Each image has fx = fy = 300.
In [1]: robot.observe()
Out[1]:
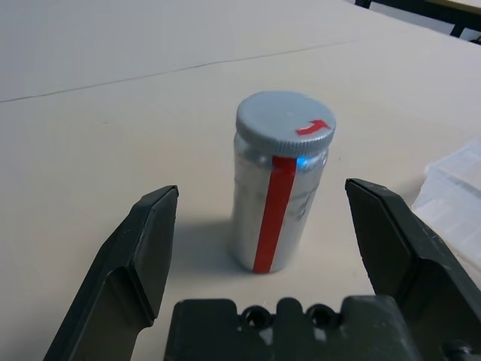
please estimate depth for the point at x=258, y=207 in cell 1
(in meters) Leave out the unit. 0.161
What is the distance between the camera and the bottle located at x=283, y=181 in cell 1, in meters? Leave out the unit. 0.145
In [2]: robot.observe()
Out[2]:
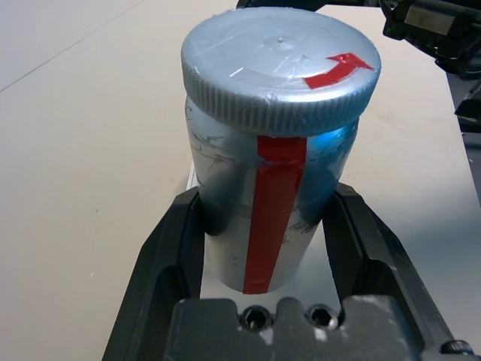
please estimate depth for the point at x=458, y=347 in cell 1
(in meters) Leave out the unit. 0.058
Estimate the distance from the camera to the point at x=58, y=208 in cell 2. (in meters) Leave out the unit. 0.272
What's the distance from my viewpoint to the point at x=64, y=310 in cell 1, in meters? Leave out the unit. 0.179
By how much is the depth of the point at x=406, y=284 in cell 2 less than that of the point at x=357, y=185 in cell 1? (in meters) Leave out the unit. 0.042
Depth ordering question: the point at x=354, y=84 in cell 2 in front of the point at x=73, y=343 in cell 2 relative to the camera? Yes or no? Yes.
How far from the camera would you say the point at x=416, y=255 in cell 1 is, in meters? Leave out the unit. 0.076
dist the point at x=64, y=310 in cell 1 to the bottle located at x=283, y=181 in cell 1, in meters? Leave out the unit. 0.154
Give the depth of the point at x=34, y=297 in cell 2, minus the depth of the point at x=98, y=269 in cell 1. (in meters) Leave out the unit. 0.144
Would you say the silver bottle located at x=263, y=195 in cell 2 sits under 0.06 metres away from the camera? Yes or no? No.
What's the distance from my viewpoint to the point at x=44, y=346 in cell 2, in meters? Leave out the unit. 0.198
